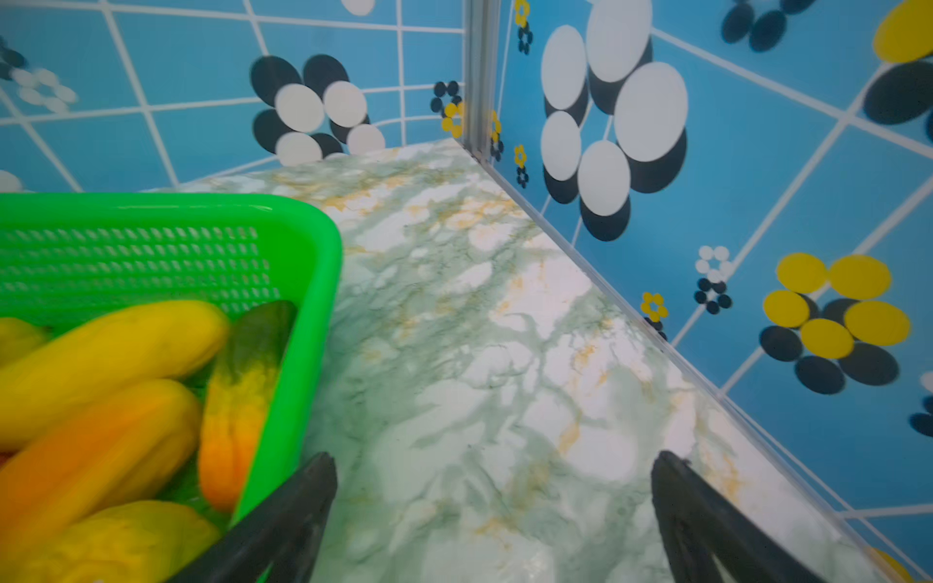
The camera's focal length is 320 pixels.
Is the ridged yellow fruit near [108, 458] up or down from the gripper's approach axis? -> For pointing at the ridged yellow fruit near [108, 458], the required vertical shift in the gripper's own frame is down.
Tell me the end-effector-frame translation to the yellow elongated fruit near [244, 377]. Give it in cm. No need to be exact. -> It's 14 centimeters left, 4 centimeters down and 8 centimeters forward.
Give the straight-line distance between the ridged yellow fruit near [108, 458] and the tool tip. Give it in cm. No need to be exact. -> I'd put it at 19 centimeters.
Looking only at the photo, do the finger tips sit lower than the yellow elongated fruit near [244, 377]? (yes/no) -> Yes.
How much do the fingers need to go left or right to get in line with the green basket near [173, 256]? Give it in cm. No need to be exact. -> Best guess: 22 centimeters left.
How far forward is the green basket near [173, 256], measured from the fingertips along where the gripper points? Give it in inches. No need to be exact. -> Roughly 6 inches.
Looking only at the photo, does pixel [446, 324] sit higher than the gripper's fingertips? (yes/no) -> Yes.
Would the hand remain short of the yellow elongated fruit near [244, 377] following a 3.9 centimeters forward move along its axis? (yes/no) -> Yes.
